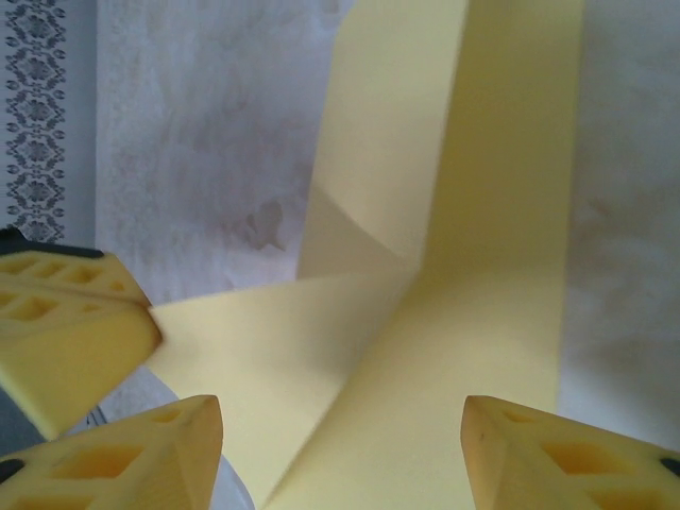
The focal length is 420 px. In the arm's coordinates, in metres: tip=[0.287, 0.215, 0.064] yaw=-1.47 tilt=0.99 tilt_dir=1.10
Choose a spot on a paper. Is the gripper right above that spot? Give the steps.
Paper: at (449, 286)
Spot straight below the gripper: (480, 378)
Error right in the image ≈ -0.011 m
Error up in the image ≈ 0.027 m
Image right, in the arm's axes = (cos(yaw), sin(yaw)) = (cos(-1.47), sin(-1.47)) = (0.101, -0.995)
Image up, in the arm's axes = (-sin(yaw), cos(yaw)) = (0.995, 0.101)
Move = error right × image right + error up × image up = -0.011 × (0.101, -0.995) + 0.027 × (0.995, 0.101) = (0.026, 0.014) m
New position = tip + move = (0.287, 0.215) + (0.026, 0.014) = (0.313, 0.229) m
Distance to move = √(0.026² + 0.014²) = 0.030 m
Lined up (within 0.02 m)? 0.030 ≥ 0.02, so no
